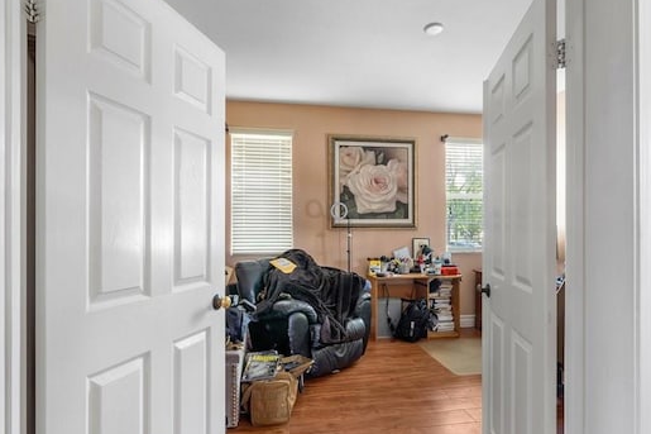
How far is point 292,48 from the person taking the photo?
2.72 m

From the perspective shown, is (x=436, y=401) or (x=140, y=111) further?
(x=436, y=401)

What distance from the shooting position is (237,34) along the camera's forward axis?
8.27ft

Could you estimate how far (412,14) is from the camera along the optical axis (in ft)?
7.45

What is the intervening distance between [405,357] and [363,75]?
262cm

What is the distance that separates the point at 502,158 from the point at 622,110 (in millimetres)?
680

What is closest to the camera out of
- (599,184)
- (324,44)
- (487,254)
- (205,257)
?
(599,184)

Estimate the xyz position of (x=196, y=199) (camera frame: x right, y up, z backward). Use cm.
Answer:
(-49, 7, -134)

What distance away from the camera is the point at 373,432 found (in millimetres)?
1941

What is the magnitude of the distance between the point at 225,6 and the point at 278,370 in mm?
2326

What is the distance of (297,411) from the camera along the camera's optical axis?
219 cm

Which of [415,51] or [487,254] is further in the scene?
[415,51]

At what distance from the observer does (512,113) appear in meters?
1.37

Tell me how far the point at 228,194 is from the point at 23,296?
3.13m

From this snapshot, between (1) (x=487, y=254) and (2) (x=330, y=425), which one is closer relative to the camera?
(1) (x=487, y=254)

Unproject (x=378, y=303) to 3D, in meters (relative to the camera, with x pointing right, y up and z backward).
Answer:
(0.61, -0.98, -3.87)

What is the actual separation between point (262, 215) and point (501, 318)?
9.58 ft

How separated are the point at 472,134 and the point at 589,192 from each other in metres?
3.66

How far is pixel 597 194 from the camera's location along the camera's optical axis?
90cm

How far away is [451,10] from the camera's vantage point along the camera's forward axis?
7.34 ft

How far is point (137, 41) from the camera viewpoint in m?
1.11

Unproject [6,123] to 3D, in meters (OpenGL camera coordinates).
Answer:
(-0.72, 0.21, -0.80)

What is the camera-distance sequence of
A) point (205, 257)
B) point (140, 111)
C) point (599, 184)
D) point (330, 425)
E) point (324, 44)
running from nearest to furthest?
point (599, 184) < point (140, 111) < point (205, 257) < point (330, 425) < point (324, 44)
